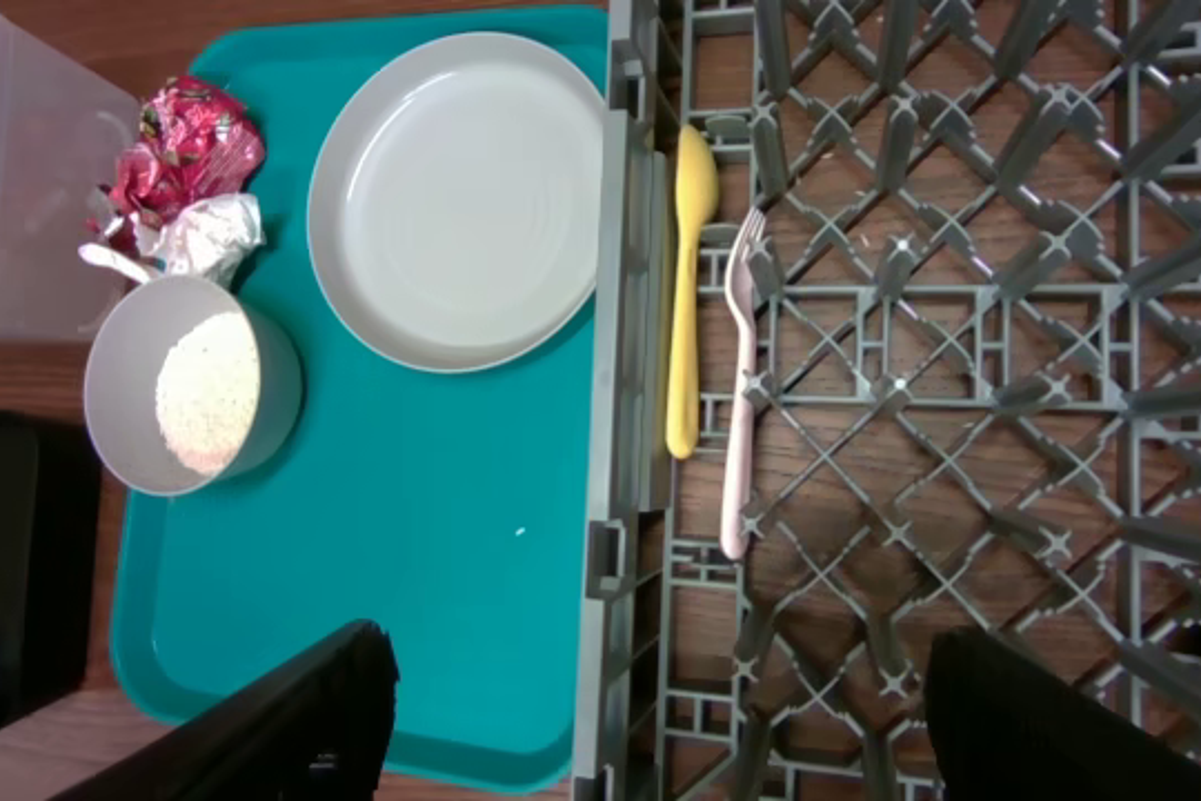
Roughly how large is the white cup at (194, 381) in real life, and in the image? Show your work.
Real span ~ 11.3 cm
Edge pixels: (126, 481), (244, 308)
Span in the image = sqrt((244 - 126)**2 + (481 - 308)**2) = 209 px
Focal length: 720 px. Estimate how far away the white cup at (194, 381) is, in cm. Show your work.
Depth = focal length * real span / span in the image = 720 * 11.3 / 209 = 38.9 cm
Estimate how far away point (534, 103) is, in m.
0.397
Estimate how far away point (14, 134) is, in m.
0.380
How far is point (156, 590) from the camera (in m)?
0.431
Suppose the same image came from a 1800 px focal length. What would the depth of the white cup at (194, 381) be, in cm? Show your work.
Depth = focal length * real span / span in the image = 1800 * 11.3 / 209 = 97.3 cm
